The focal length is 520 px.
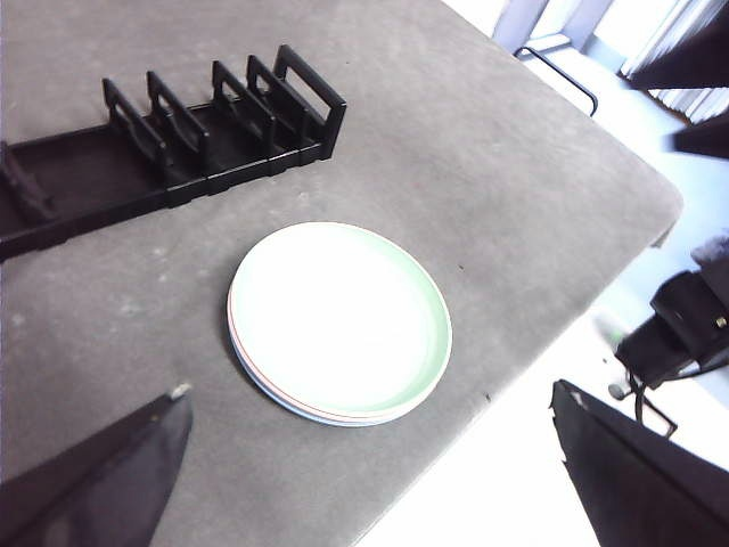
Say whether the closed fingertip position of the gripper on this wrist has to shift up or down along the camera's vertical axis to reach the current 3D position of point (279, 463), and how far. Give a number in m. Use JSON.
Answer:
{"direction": "down", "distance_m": 0.116}

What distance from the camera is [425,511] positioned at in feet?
1.369

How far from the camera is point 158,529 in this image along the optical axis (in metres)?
0.347

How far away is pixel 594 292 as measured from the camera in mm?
649

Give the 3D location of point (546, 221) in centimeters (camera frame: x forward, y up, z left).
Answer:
(71.0, 7.2, -23.7)

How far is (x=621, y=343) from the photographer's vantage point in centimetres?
59.4

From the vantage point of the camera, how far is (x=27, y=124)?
0.525 m

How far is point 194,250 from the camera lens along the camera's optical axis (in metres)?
0.496

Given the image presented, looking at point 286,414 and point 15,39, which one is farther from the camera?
point 15,39

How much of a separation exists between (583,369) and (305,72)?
462 millimetres

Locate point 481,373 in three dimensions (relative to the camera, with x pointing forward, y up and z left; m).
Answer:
(0.514, -0.098, -0.107)

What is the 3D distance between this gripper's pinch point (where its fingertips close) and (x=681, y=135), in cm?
23.3

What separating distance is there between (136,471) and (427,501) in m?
0.367

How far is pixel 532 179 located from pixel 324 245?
0.383 metres

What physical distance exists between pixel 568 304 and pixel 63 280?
1.729 ft

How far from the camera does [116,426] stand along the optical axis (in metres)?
0.101

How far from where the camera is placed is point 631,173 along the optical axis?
871mm

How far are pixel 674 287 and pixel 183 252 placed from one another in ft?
1.547

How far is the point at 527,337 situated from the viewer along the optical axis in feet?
1.851

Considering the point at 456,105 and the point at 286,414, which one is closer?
the point at 286,414

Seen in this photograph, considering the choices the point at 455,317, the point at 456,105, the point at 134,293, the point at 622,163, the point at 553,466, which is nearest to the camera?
the point at 134,293

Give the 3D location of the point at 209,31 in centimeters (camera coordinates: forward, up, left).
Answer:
(73.1, 34.2, 23.1)

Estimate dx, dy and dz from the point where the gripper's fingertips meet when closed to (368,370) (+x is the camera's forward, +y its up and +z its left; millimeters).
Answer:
(347, -59, 5)

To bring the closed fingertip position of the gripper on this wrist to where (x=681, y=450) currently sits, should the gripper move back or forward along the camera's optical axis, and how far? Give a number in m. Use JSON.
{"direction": "back", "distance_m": 0.035}

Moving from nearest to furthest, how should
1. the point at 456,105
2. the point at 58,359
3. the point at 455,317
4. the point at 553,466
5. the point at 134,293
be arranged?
the point at 58,359 → the point at 134,293 → the point at 553,466 → the point at 455,317 → the point at 456,105

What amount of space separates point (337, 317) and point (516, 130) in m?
0.512
